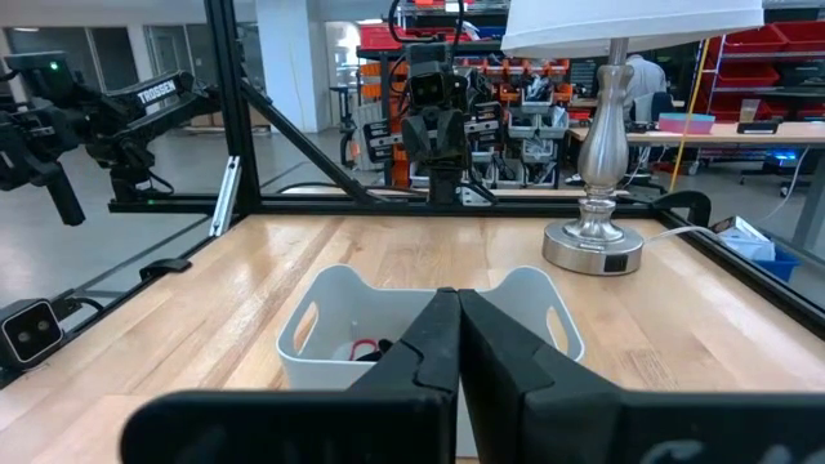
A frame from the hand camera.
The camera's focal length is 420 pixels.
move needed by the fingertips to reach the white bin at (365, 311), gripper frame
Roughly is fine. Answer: Left 54 millimetres, down 136 millimetres, forward 221 millimetres.
